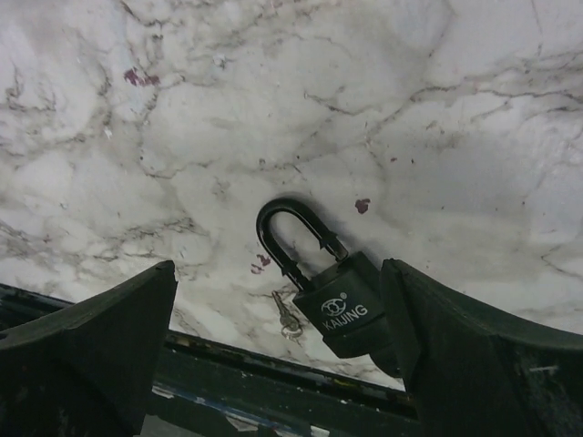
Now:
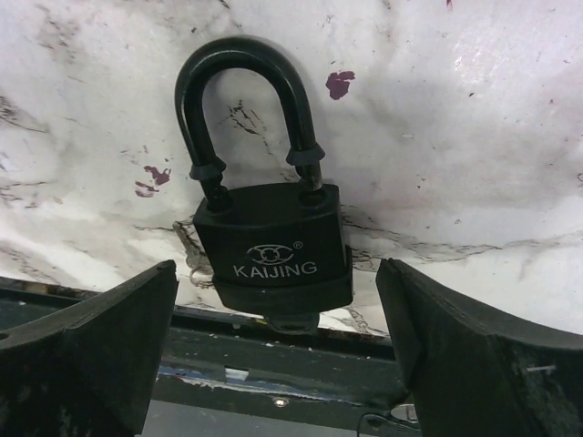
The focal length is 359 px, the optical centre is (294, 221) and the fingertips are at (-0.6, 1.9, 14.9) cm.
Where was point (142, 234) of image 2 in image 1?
[253, 299]
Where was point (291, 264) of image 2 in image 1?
[349, 310]
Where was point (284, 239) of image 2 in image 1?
[334, 293]
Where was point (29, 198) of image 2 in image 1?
[192, 274]
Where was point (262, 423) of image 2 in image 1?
out of view
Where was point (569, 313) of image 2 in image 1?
out of view
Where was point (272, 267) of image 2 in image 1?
[340, 316]
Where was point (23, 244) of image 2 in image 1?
[183, 305]
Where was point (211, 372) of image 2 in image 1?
[299, 428]
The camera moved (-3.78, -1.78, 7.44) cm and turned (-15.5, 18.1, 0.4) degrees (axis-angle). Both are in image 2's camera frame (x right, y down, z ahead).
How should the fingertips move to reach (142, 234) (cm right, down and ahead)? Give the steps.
In image 1: (253, 299)
Lens distortion: small
Without the rotation = (253, 299) rotated by (15.5, -18.1, -0.4) degrees = (132, 203)
Parallax in y = 203 - 234 = -31 px
Pixels from centre = 203 - 221 = -18 px
Depth = (focal length * move down - pixels from centre * move ahead) / parallax = (359 * (-1.78) - (-18) * 7.44) / (-31) = (-639.02 - (-133.92)) / (-31) = -505.1 / (-31) = 16.3 cm
Right of the camera = (x - centre x) * depth / focal length = (142 - 294) * 16.3 / 359 = -6.9 cm
Down from the camera = (y - centre y) * depth / focal length = (234 - 221) * 16.3 / 359 = 0.6 cm
From the fingertips = (right, down, depth) - fingertips = (-6.9, 0.6, 16.3) - (-0.6, 1.9, 14.9) = (-6.3, -1.3, 1.4) cm
If I closed now, would that point be between the fingertips? no
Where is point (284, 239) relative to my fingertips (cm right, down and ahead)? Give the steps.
In image 1: (334, 293)
Lens distortion: small
Without the rotation = (334, 293) rotated by (15.5, -18.1, -0.4) degrees = (219, 195)
Parallax in x = 219 - 284 = -65 px
Pixels from centre = 219 - 294 = -75 px
Depth = (focal length * move right - pixels from centre * move ahead) / parallax = (359 * (-3.78) - (-75) * 7.44) / (-65) = (-1357.02 - (-558)) / (-65) = -799.02 / (-65) = 12.3 cm
Right of the camera = (x - centre x) * depth / focal length = (284 - 294) * 12.3 / 359 = -0.3 cm
Down from the camera = (y - centre y) * depth / focal length = (239 - 221) * 12.3 / 359 = 0.6 cm
From the fingertips = (right, down, depth) - fingertips = (-0.3, 0.6, 12.3) - (-0.6, 1.9, 14.9) = (0.3, -1.3, -2.6) cm
If I closed now, would that point be between the fingertips? no
